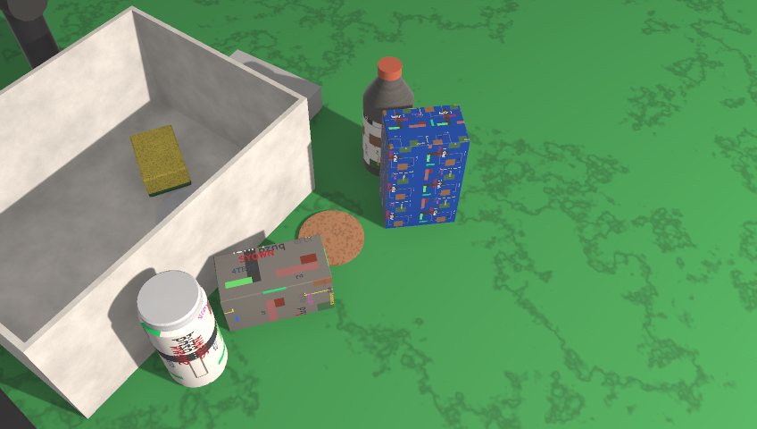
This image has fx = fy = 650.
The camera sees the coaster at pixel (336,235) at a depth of 862 mm.
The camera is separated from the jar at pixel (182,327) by 633 mm.
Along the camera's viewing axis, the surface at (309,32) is 1115 mm out.
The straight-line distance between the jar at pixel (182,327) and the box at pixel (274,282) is 132 mm.
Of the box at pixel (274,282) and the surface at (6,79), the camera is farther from the surface at (6,79).
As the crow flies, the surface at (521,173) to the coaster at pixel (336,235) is 285 mm.
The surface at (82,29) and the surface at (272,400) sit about 748 mm from each other.
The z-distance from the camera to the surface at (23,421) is 700 mm.
